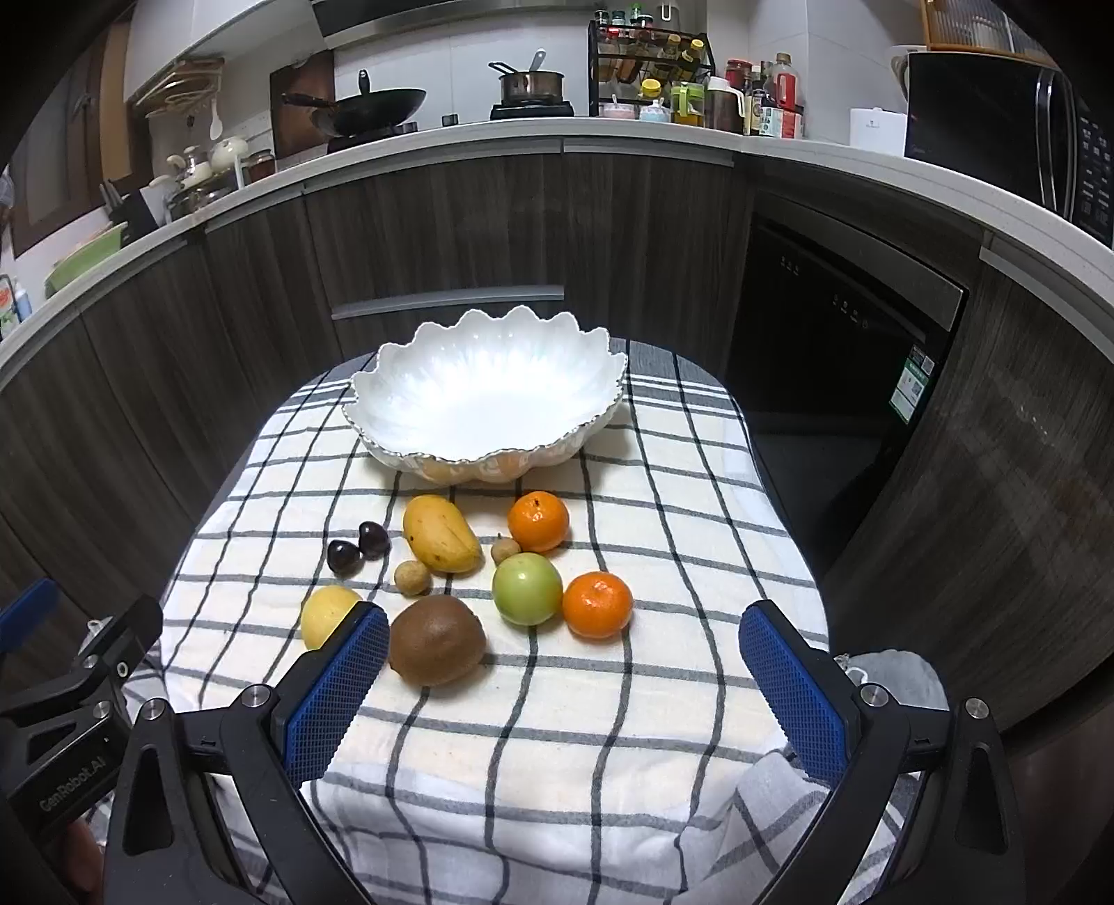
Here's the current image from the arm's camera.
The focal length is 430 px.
If an object sitting exactly at the photo's centre swapped places with the lemon near (328, 613), which way would that object move, left or right?
Answer: left
Measured horizontally, which is nearer the right border of the photo: the lemon near (328, 613) or the green apple near (528, 590)?
Answer: the green apple
If a portrait-mode effect kept the foreground crisp and blurred the background, which of the green apple near (528, 590) or the dishwasher near (843, 349) would end up blurrier?
Answer: the dishwasher
If a caption for this image read 'the dishwasher near (843, 349) is on the right, the green apple near (528, 590) is on the left', would the caption contain an error?
Answer: no
